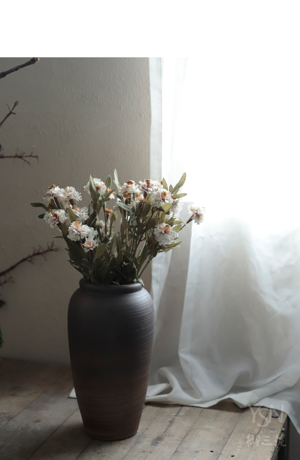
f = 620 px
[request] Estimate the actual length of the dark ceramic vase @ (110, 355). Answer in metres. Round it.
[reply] 0.31
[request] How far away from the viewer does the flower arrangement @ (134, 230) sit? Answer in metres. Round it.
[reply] 1.26
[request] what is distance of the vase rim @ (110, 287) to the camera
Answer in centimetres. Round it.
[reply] 124
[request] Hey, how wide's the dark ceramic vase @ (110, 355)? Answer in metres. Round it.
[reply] 0.16
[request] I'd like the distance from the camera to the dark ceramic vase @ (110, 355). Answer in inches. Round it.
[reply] 48
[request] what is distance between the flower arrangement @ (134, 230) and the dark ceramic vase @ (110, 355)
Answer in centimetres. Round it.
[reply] 25
